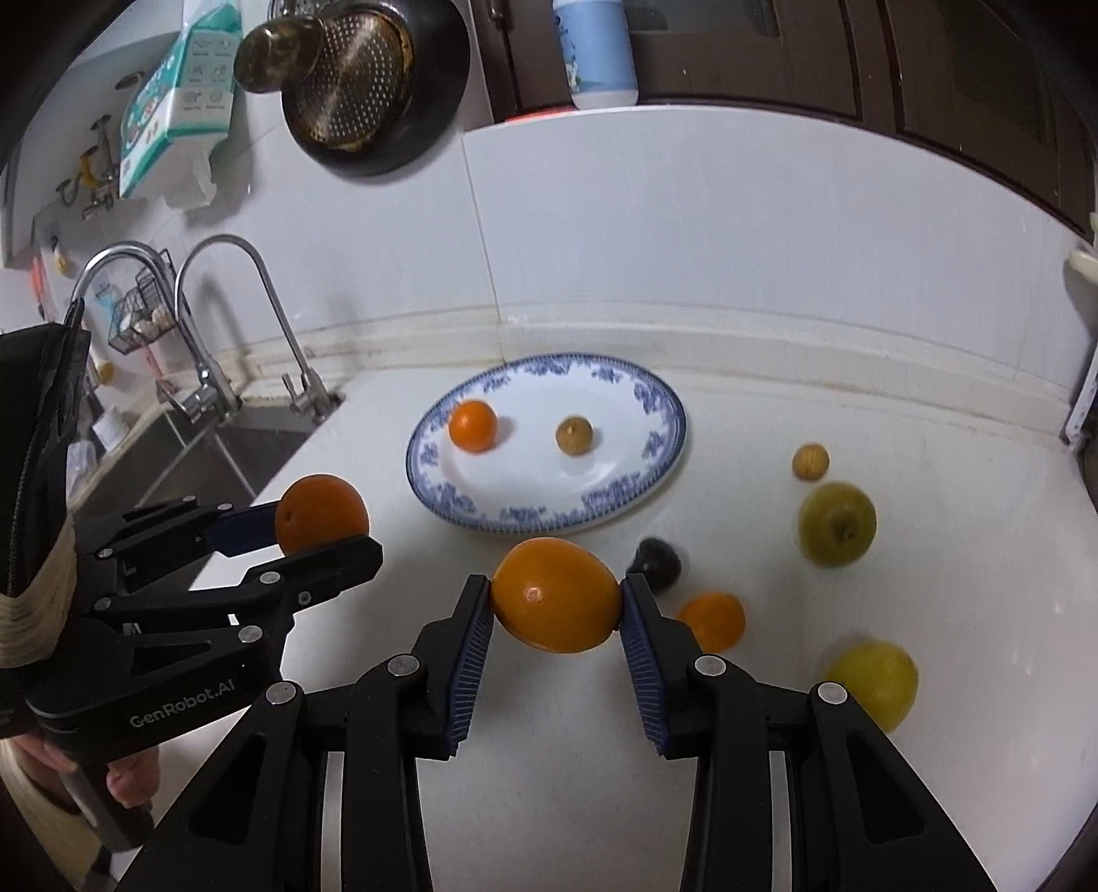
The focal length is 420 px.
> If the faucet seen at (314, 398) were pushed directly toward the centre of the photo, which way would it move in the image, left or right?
Right
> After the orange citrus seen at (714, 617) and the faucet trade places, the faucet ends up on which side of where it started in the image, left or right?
Right
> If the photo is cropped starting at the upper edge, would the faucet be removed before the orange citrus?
Yes
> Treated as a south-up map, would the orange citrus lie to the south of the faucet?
No
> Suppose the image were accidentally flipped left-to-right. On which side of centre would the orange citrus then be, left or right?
Left
